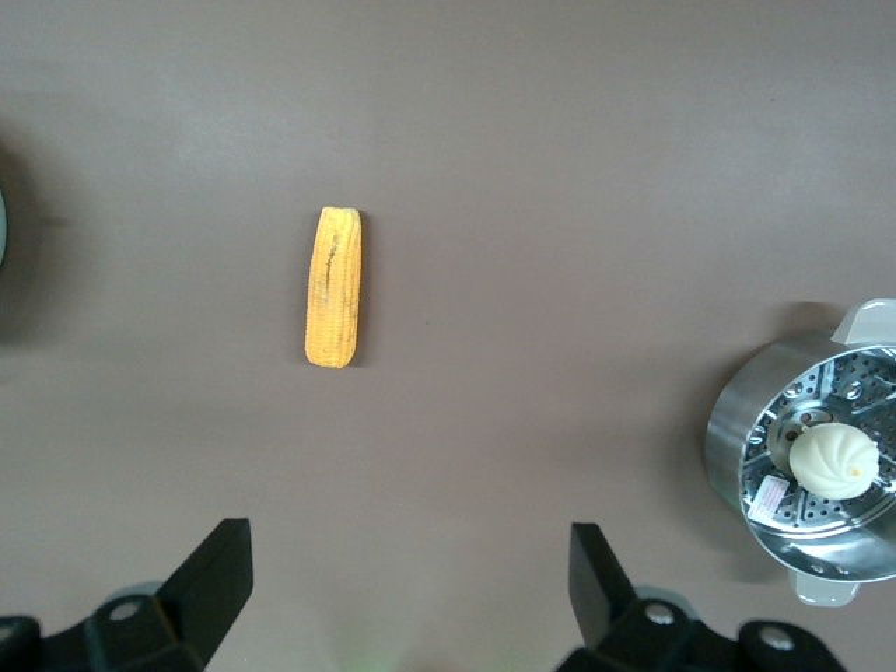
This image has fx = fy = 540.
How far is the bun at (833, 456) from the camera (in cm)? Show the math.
Physical size ≈ 7.6 cm
Edge pixels: (833, 423), (833, 500)
Apparent size = 500 − 423 = 77 px
Distance from the camera = focal length × physical size ÷ apparent size = 540 × 7.6 ÷ 77 = 53.3 cm
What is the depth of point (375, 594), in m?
0.630
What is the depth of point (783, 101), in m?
0.509
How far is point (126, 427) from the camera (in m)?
0.593
